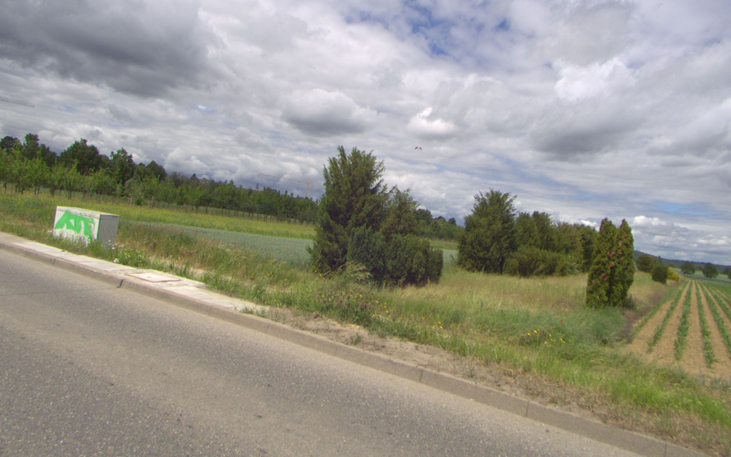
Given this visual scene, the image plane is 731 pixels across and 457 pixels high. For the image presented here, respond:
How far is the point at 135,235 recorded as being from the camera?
808 inches

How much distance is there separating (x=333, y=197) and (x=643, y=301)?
63.9 feet

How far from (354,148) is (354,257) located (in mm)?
4651

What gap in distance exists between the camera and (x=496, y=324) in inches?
503

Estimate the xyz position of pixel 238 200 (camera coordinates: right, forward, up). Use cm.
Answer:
(-2104, 7801, 445)

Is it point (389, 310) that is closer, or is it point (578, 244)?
point (389, 310)

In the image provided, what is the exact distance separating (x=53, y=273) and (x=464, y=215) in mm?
25213

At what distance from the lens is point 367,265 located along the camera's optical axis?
55.4ft

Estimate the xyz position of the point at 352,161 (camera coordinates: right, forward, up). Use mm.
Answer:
(-505, 19325, 2644)

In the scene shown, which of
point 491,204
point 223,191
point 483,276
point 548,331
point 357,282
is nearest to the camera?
point 548,331

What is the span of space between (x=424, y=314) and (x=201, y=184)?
65.3 meters

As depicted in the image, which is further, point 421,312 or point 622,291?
point 622,291

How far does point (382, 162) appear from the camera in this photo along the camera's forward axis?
20.0 m

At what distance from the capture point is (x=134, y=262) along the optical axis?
8760 millimetres

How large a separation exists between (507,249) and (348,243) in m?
18.7

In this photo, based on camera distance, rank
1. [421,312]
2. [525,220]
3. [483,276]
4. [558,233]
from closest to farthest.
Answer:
1. [421,312]
2. [483,276]
3. [525,220]
4. [558,233]

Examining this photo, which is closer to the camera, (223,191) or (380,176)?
(380,176)

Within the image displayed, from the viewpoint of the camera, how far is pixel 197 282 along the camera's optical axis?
8.22 meters

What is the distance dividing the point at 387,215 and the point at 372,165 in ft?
7.09

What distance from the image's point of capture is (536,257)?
3350cm

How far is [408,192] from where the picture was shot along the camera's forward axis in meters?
22.6

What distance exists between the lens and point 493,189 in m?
32.2

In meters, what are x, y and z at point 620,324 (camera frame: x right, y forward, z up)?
(9.24, 17.13, -3.32)
